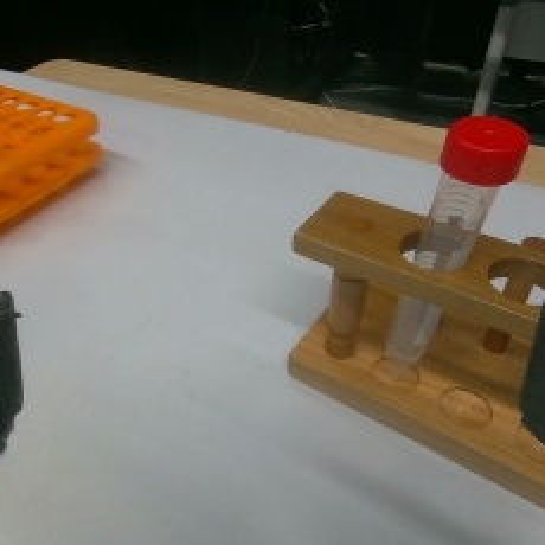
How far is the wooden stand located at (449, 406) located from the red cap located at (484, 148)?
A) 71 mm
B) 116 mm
B)
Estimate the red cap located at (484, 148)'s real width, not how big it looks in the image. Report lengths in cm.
2.0 cm
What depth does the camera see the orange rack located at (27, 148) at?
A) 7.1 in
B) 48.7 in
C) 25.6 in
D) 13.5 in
D)
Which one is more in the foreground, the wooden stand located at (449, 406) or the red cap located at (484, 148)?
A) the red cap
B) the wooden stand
A)
